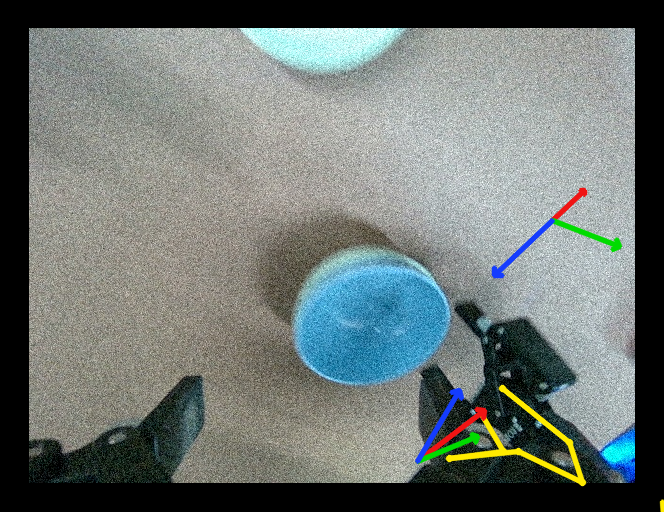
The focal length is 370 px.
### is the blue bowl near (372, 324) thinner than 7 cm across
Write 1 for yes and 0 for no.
0

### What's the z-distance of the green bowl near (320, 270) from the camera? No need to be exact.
33 cm

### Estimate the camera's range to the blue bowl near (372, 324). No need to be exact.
37 cm

